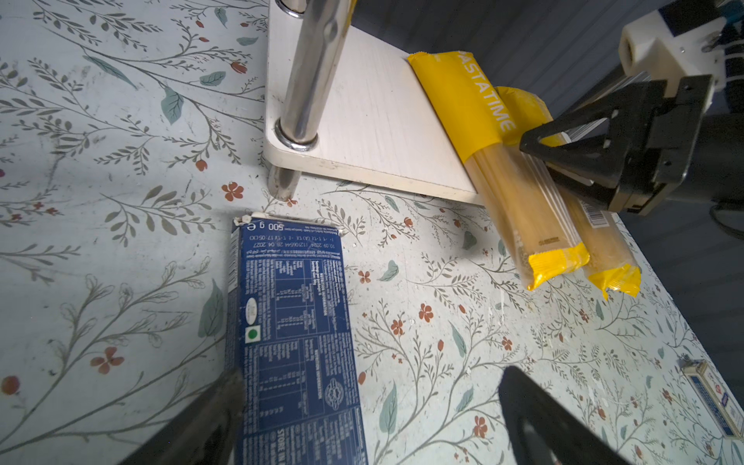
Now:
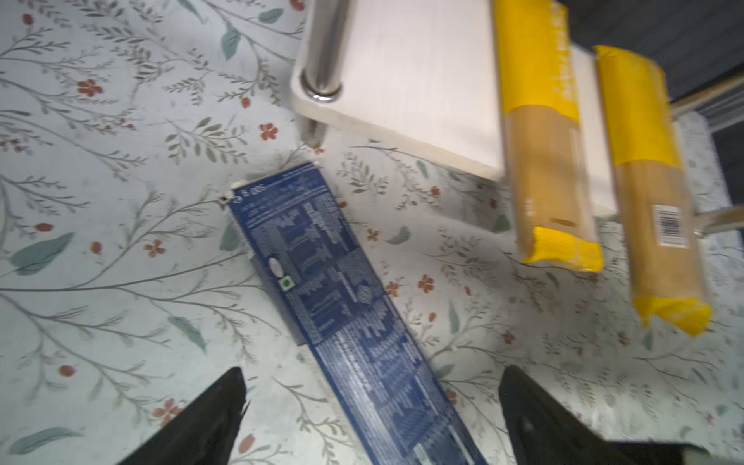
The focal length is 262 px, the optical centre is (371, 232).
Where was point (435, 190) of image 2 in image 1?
[407, 220]
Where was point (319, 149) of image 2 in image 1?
[291, 201]
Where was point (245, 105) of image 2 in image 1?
[201, 167]
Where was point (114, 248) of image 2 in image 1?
[43, 378]
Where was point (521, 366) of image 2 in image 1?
[525, 369]
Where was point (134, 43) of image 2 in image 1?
[46, 114]
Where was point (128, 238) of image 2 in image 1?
[63, 358]
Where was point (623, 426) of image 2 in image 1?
[612, 395]
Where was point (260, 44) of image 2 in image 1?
[207, 105]
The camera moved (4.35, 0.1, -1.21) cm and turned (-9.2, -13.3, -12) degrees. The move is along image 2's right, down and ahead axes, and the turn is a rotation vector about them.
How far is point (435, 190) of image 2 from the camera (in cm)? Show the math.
Same point in image 1: (407, 220)
Lens distortion: small
With the camera's turn undone = (407, 220) rotated by (9.2, 13.3, 12) degrees = (480, 190)
Disparity in x = 480 - 435 = 45 px
Pixels from centre = 480 - 371 = 109 px
Depth = (focal length × move right - pixels from centre × move ahead) / disparity = (262 × 4.35 - 109 × (-1.21)) / 45 = (1139.7 - (-131.89)) / 45 = 1271.59 / 45 = 28.3 cm
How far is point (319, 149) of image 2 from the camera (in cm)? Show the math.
Same point in image 1: (291, 201)
Lens distortion: small
With the camera's turn undone = (291, 201) rotated by (9.2, 13.3, 12) degrees = (365, 150)
Disparity in x = 365 - 319 = 46 px
Pixels from centre = 365 - 371 = -6 px
Depth = (focal length × move right - pixels from centre × move ahead) / disparity = (262 × 4.35 - (-6) × (-1.21)) / 46 = (1139.7 - 7.26) / 46 = 1132.44 / 46 = 24.6 cm
